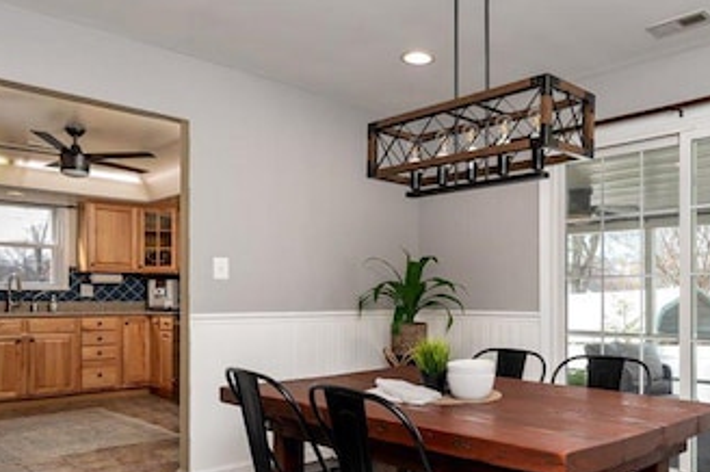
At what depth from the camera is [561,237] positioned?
13.7 feet

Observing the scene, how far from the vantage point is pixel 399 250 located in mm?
5249

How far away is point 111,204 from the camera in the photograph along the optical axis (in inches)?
314

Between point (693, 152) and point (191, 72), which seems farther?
point (191, 72)

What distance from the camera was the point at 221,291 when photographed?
4242 millimetres

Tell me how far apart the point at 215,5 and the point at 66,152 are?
10.7 feet

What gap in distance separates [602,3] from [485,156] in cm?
147

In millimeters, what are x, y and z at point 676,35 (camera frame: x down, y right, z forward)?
(-1103, 1772, 3382)

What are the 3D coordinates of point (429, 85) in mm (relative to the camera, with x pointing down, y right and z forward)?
(-1021, 544, 4504)

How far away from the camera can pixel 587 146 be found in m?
2.17

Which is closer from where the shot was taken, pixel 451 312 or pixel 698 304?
pixel 698 304

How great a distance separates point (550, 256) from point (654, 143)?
38.8 inches

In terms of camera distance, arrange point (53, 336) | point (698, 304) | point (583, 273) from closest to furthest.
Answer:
point (698, 304) → point (583, 273) → point (53, 336)

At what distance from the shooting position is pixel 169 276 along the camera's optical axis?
814 cm

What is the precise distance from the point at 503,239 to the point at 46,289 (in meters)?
5.65

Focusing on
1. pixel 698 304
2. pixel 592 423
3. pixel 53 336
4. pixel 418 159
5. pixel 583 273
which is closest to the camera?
pixel 592 423

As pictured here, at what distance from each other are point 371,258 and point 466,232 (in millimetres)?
772

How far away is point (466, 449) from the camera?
62.6 inches

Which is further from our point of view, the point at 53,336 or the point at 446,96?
the point at 53,336

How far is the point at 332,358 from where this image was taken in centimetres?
474

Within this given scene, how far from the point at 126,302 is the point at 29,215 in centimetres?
137

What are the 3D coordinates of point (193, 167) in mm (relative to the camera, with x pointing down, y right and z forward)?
(-393, -935, 4209)

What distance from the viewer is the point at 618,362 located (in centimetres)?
268
